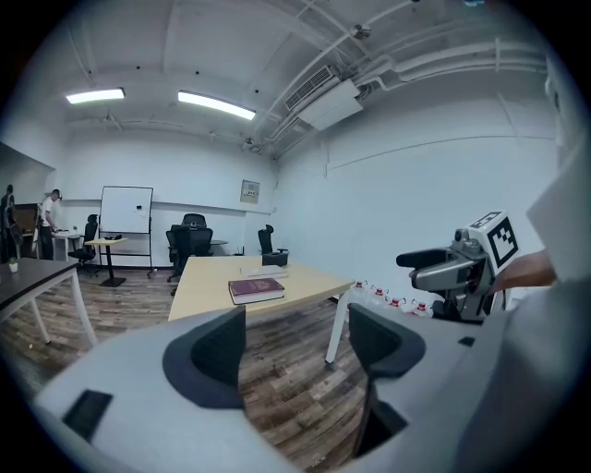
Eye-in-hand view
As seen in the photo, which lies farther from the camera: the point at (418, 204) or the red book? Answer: the point at (418, 204)
